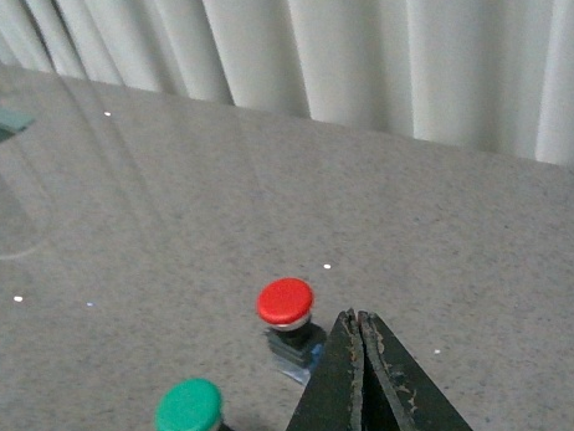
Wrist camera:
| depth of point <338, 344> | 0.084 m |
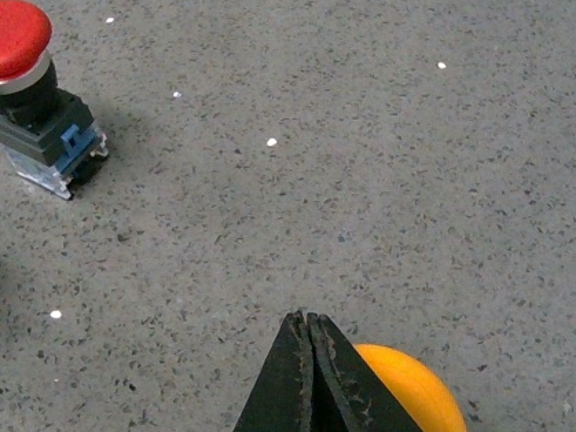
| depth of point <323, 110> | 0.266 m |
